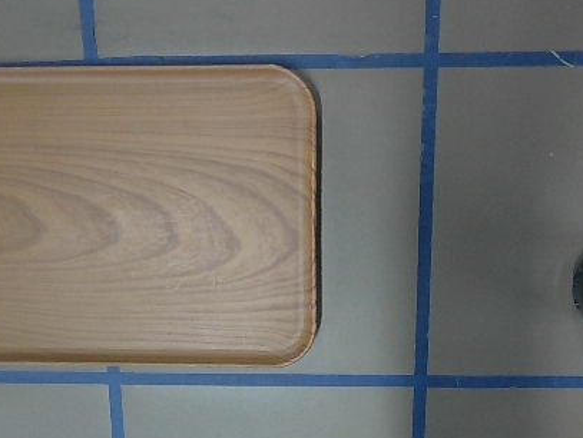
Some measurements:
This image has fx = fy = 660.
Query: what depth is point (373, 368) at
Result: 51.1 centimeters
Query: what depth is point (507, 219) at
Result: 48.8 centimeters
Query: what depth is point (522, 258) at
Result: 49.1 centimeters
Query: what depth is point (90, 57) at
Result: 49.2 centimeters
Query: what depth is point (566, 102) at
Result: 47.4 centimeters
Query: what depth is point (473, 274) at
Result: 49.5 centimeters
